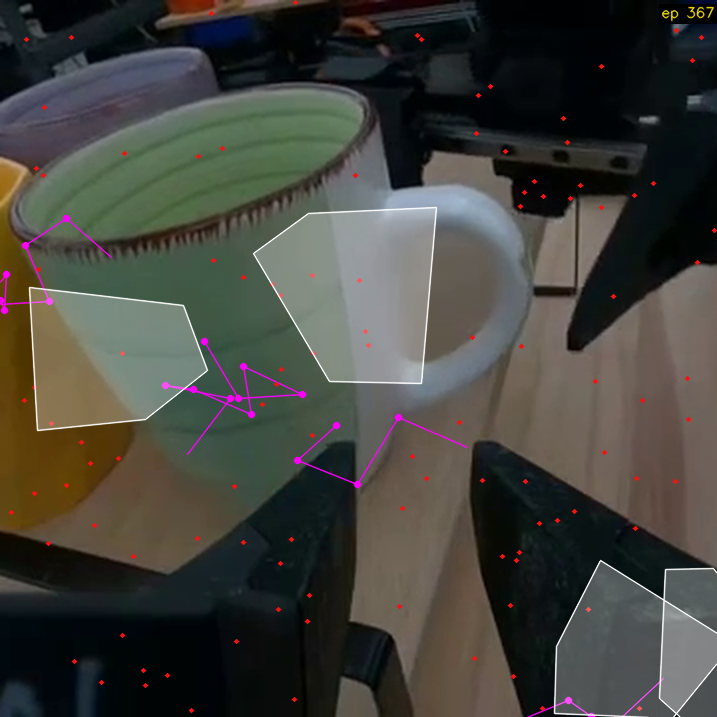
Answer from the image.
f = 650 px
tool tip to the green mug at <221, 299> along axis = 3 cm
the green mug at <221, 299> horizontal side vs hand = left
